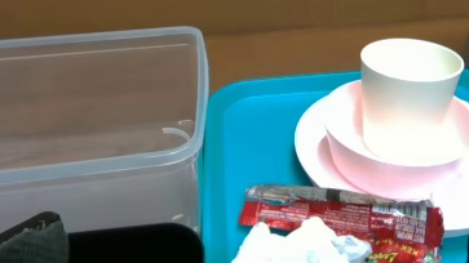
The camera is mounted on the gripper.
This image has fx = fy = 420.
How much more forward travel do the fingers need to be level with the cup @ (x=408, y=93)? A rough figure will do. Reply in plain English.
The along-axis distance from the fingertips to the cup @ (x=408, y=93) works out to 197 mm.

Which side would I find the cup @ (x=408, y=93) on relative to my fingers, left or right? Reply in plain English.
To line up with the cup @ (x=408, y=93), the gripper must shift right.

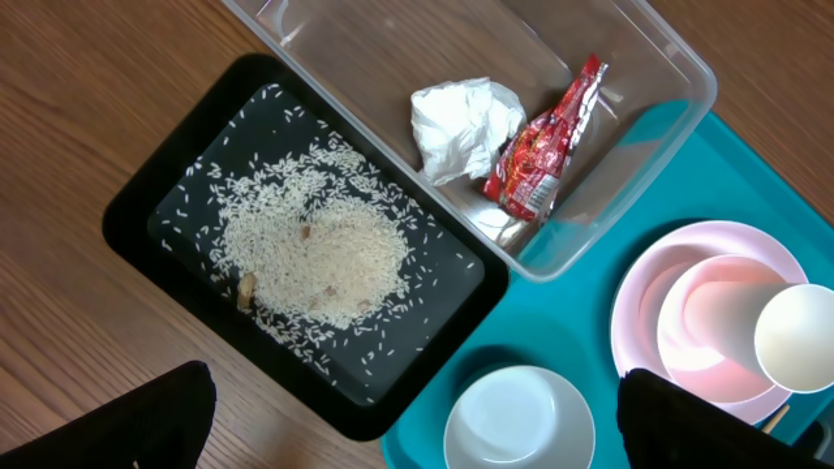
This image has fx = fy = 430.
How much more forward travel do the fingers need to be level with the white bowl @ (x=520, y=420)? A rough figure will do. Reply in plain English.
The along-axis distance from the fingertips to the white bowl works out to 191 mm.

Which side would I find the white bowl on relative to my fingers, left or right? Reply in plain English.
To line up with the white bowl, the gripper must shift right.

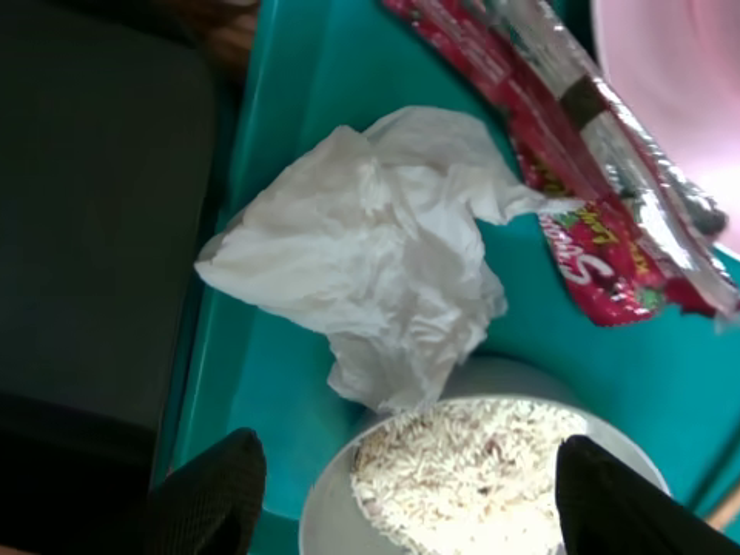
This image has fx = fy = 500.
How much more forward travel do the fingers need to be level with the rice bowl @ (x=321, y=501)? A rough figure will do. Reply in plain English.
The along-axis distance from the fingertips to the rice bowl @ (x=321, y=501) works out to 53 mm.

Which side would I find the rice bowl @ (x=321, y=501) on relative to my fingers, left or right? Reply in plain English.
To line up with the rice bowl @ (x=321, y=501), the gripper must shift left.

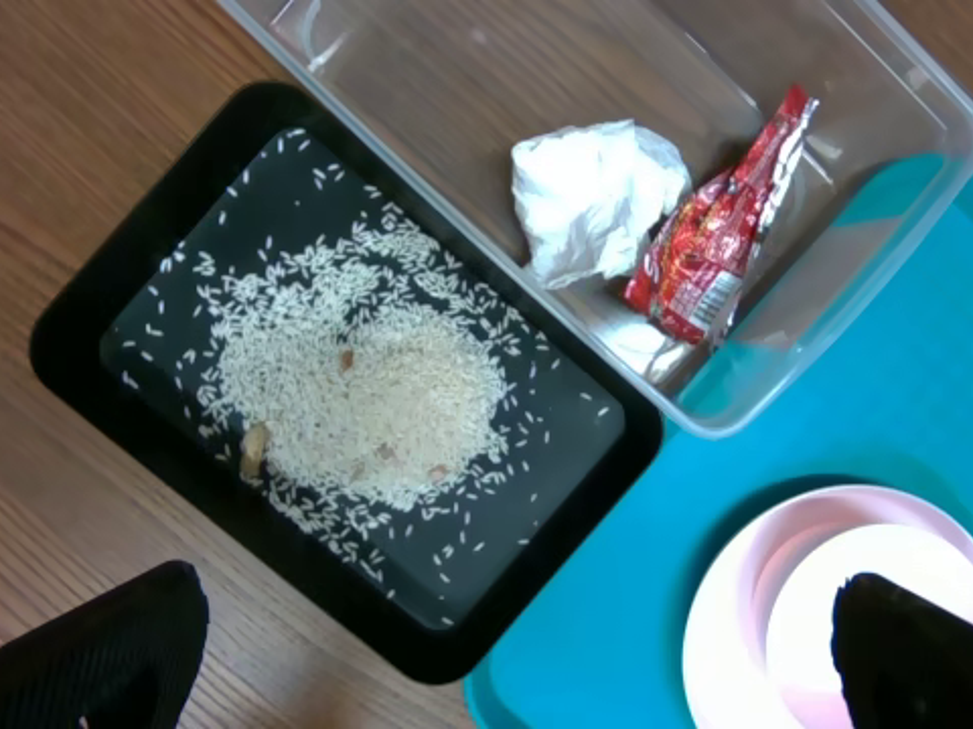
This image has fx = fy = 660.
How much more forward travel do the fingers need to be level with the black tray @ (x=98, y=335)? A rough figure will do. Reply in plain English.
The along-axis distance from the fingertips to the black tray works out to 245 mm.

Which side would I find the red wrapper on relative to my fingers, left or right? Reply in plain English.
To line up with the red wrapper, the gripper must shift right.

